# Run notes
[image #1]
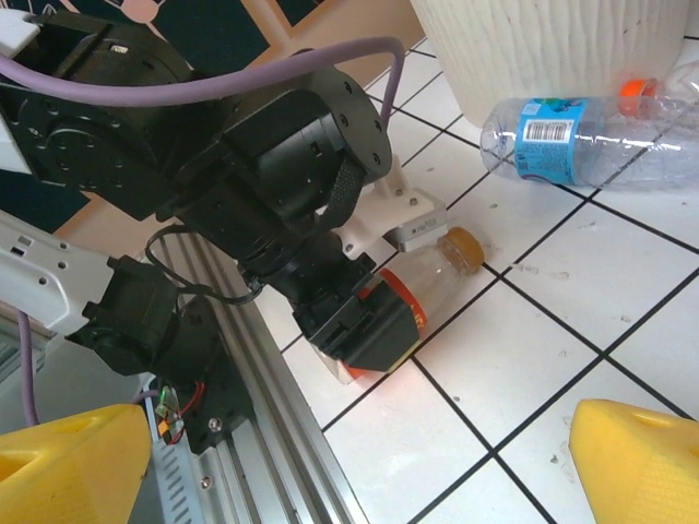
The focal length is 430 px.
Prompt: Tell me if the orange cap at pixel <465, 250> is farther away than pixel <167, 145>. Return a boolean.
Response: True

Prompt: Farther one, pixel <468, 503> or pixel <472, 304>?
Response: Given pixel <468, 503> and pixel <472, 304>, the farther one from the lens is pixel <472, 304>.

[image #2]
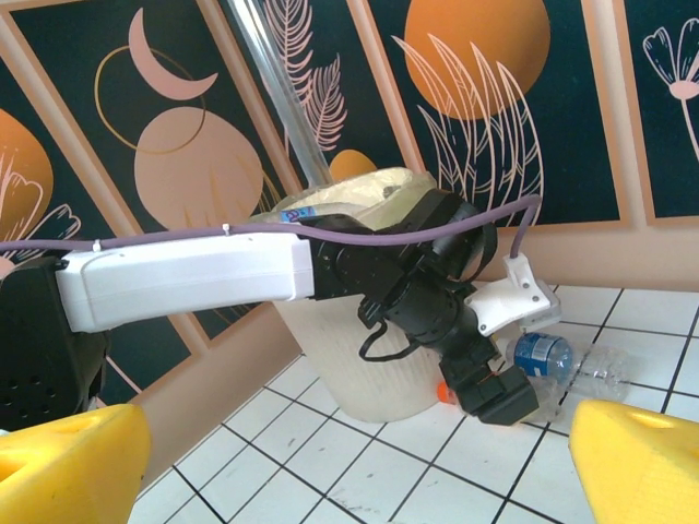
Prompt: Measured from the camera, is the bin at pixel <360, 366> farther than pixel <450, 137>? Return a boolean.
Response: False

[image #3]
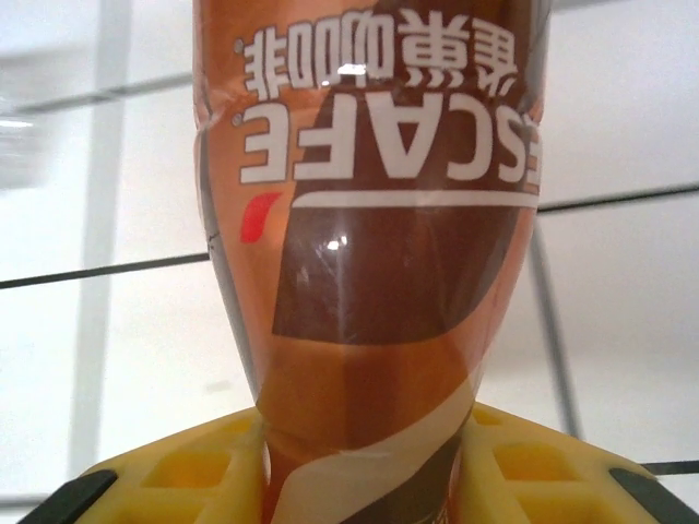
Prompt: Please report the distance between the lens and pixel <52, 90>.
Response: From the viewpoint of this photo, pixel <52, 90> is 24 cm away.

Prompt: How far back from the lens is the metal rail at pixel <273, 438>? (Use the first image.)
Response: The metal rail at pixel <273, 438> appears at a camera distance of 37 cm.

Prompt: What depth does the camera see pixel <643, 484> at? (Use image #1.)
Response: Looking through the camera, pixel <643, 484> is about 7 cm away.

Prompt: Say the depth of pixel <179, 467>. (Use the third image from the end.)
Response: Pixel <179, 467> is at a depth of 41 cm.

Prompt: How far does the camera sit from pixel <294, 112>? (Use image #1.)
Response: Measured from the camera, pixel <294, 112> is 19 cm away.

